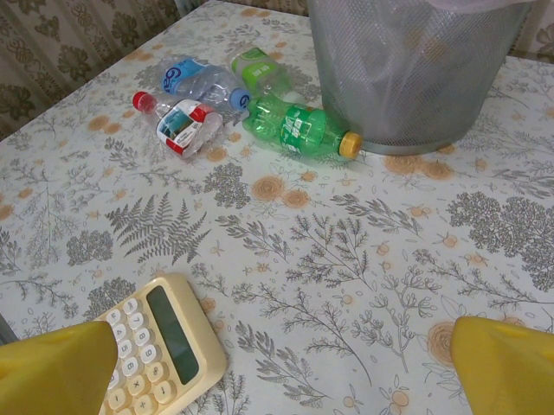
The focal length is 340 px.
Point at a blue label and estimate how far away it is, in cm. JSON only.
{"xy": [185, 68], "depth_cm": 54.8}
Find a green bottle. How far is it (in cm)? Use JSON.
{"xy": [305, 130], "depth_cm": 40.9}
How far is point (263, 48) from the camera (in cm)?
63.6
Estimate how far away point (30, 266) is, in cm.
42.5
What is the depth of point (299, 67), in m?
0.580
